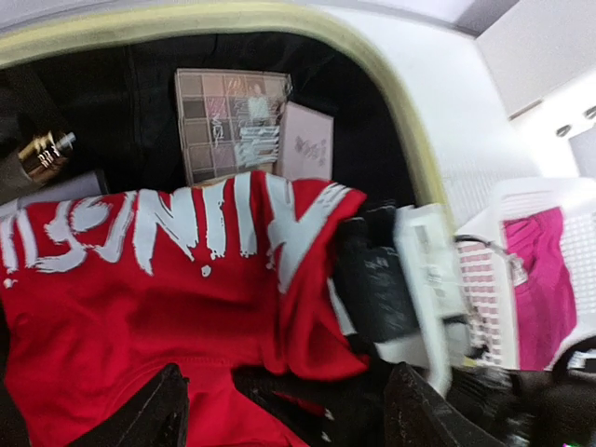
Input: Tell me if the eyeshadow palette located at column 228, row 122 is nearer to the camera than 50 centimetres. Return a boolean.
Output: True
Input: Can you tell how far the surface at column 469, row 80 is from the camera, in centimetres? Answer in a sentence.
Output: Along the camera's viewing axis, the surface at column 469, row 80 is 42.4 centimetres out.
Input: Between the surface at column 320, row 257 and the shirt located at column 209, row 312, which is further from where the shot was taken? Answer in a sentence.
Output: Seen from the camera, of the shirt located at column 209, row 312 and the surface at column 320, row 257 the further one is the shirt located at column 209, row 312.
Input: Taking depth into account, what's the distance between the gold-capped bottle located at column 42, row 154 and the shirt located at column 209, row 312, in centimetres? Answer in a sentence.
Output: Taking depth into account, the gold-capped bottle located at column 42, row 154 and the shirt located at column 209, row 312 are 15.7 centimetres apart.
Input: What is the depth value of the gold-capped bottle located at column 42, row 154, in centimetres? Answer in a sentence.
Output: From the viewpoint of this photo, the gold-capped bottle located at column 42, row 154 is 16.8 centimetres away.
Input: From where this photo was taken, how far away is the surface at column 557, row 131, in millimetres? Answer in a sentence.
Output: The distance from the camera to the surface at column 557, row 131 is 447 millimetres.
